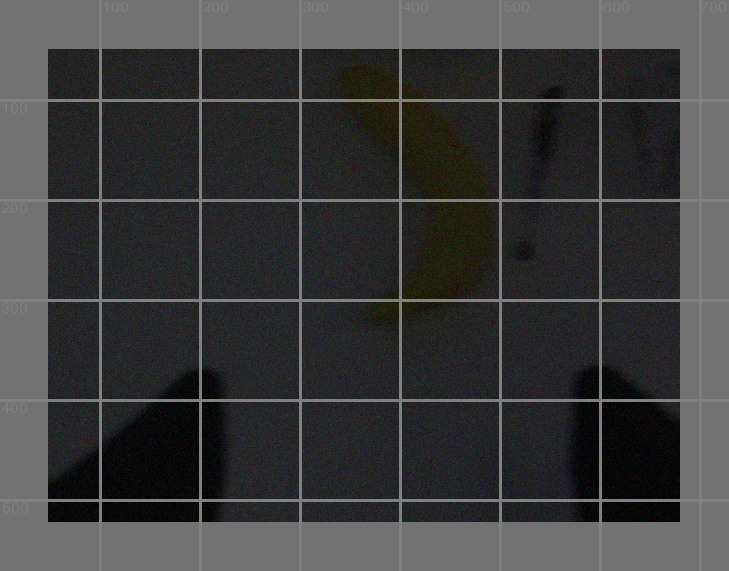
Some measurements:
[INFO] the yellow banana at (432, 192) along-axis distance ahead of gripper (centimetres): 30
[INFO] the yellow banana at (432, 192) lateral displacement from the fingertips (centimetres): right 2
